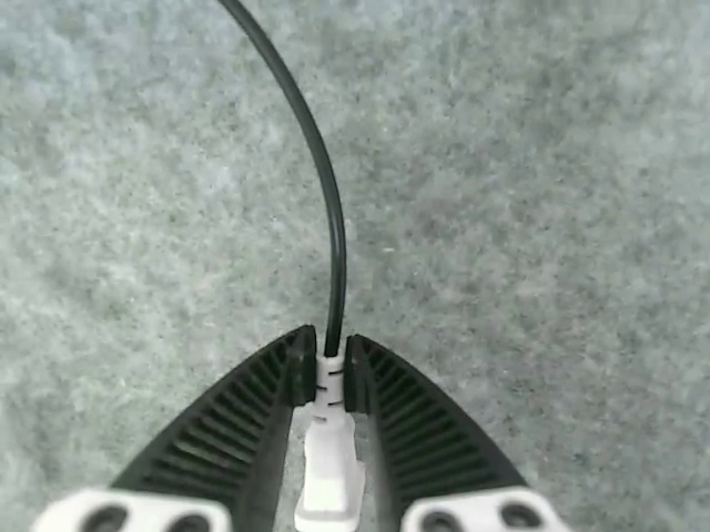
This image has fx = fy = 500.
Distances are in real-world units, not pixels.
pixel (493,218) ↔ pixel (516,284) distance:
0.02 m
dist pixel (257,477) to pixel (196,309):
0.06 m
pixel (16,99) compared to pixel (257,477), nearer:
Pixel (257,477)
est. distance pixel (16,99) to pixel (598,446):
0.18 m
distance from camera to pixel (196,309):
0.13 m
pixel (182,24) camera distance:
0.13 m
